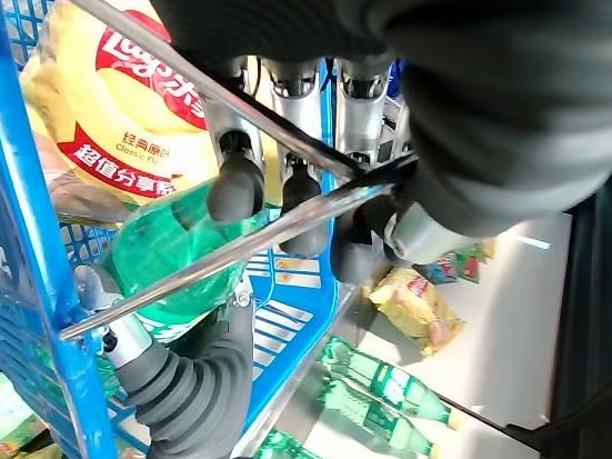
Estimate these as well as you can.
The picture puts pixel [375, 146] at a depth of 5.7 inches.
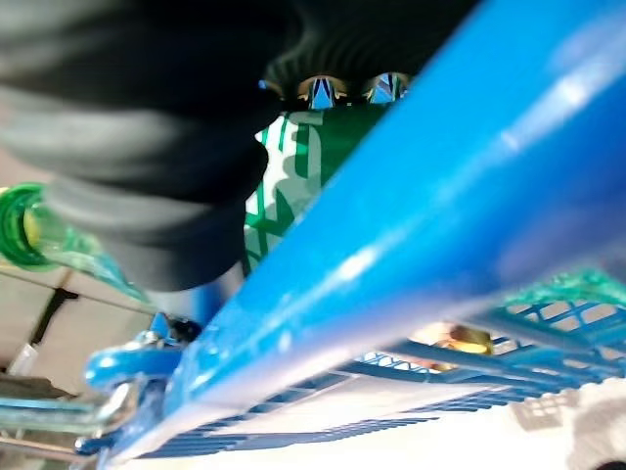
The picture puts pixel [189, 285] at a depth of 3.4 inches.
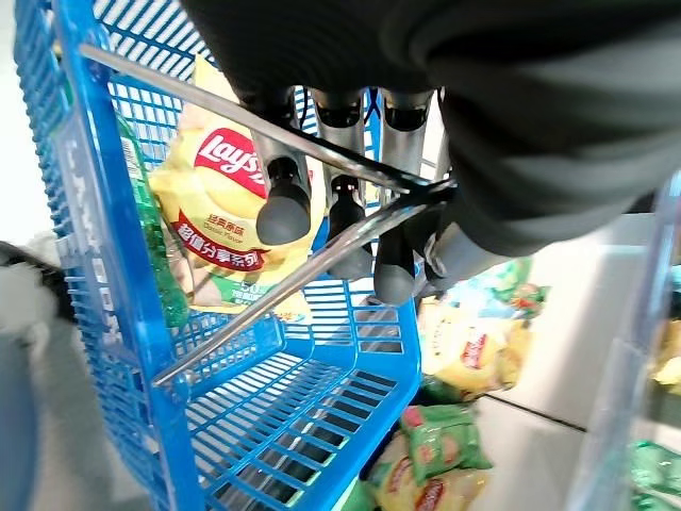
The picture puts pixel [106, 230] at a depth of 6.1 inches.
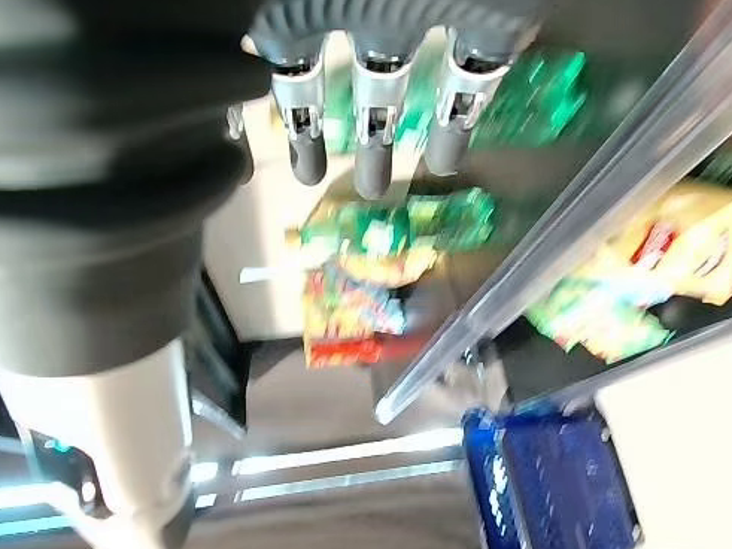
The picture puts pixel [671, 94] at a depth of 10.0 inches.
